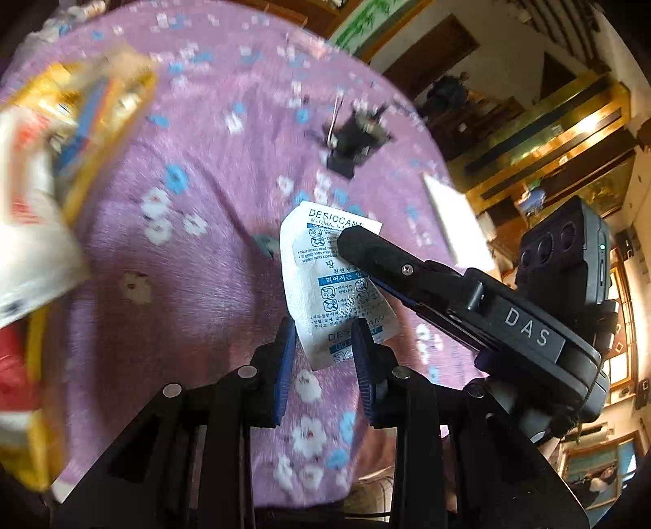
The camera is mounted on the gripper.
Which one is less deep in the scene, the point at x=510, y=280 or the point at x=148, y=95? The point at x=148, y=95.
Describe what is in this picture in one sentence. Black gripper jaws reach over a surface covered in purple flowered cloth, where a white printed packet, a small black object and some yellow and red packaging can be seen.
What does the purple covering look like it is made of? It looks like it is made of fabric.
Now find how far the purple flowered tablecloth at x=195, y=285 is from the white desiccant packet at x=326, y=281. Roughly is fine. 83 millimetres.
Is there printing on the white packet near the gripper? Yes, it has printed text and small symbols on it.
